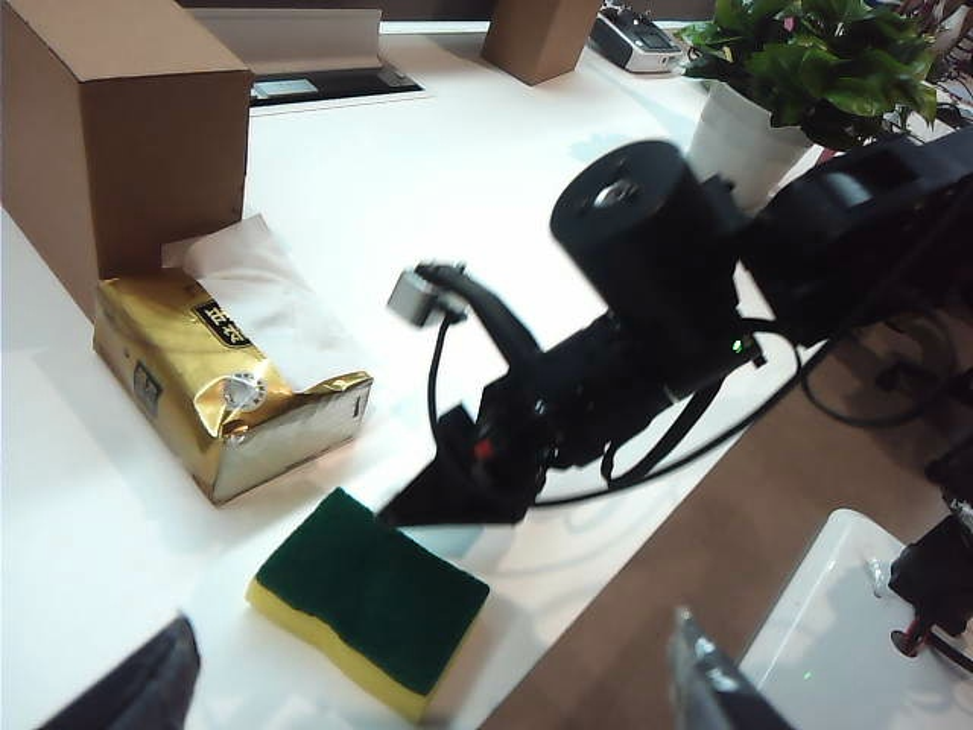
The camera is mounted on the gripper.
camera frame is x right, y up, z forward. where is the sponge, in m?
(-0.076, -0.108, 0.344)
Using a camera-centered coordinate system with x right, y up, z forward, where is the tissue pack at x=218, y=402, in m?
(-0.147, -0.018, 0.362)
